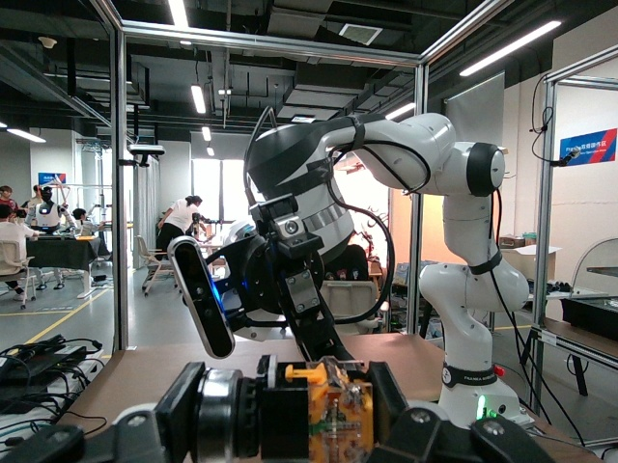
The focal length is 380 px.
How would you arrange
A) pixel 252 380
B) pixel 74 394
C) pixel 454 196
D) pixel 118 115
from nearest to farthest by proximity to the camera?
pixel 252 380 < pixel 454 196 < pixel 74 394 < pixel 118 115

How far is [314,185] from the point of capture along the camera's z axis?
1.371ft

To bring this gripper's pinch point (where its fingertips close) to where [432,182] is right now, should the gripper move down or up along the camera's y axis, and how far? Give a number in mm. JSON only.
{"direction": "up", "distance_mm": 159}

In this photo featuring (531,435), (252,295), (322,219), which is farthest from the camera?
(531,435)

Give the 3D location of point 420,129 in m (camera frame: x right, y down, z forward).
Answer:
(0.173, -0.169, 0.594)

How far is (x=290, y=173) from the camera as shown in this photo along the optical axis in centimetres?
41.5

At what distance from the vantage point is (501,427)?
102 mm

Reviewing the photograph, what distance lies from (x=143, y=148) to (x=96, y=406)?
2.820 feet

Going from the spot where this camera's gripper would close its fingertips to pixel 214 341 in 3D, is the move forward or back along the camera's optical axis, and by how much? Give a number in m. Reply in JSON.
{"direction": "forward", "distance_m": 0.160}

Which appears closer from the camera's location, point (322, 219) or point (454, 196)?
point (322, 219)

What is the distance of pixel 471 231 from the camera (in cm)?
76.4

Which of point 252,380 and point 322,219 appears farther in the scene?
point 322,219

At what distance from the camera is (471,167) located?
648 millimetres

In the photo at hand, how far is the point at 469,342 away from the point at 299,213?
0.678m

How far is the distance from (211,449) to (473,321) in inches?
35.15

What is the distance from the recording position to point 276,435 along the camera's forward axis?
0.424 ft

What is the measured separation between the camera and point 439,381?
117.4 cm

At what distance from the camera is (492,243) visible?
0.790m

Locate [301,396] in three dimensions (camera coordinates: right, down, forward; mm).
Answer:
(-4, 57, 132)

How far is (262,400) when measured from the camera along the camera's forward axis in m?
0.131

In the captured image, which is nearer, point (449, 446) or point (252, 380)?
point (449, 446)

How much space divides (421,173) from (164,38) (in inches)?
51.09

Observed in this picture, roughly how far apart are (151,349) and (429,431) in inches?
59.54

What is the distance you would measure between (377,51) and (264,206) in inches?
60.23

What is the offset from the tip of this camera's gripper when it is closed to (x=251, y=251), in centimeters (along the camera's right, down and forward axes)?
(-4.9, -4.7, 20.2)

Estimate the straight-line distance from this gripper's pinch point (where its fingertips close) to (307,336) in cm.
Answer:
20.5

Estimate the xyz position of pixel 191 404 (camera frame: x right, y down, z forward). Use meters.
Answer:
(-0.044, 0.061, 0.135)
